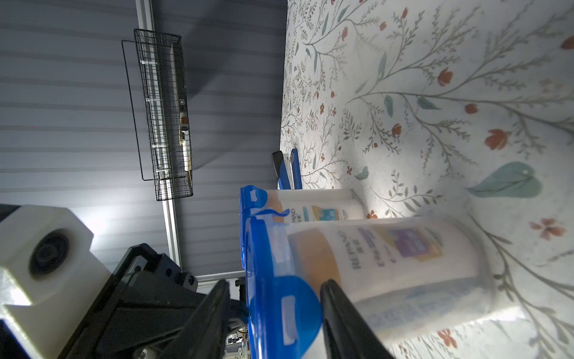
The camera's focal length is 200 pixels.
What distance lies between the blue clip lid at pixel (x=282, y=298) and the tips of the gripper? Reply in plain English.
Distance is 0.7 cm.
